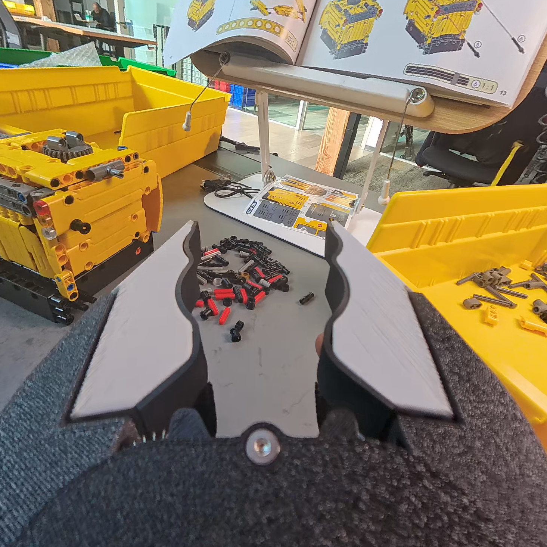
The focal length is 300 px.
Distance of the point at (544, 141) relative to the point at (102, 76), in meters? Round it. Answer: Approx. 1.96 m
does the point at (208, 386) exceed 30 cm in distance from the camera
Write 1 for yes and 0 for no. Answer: 0
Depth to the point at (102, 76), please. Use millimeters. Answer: Approx. 482 mm
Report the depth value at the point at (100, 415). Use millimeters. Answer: Approx. 62 mm
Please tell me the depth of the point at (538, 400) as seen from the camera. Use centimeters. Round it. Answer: Approx. 16 cm
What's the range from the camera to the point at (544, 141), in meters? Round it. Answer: Approx. 1.49 m
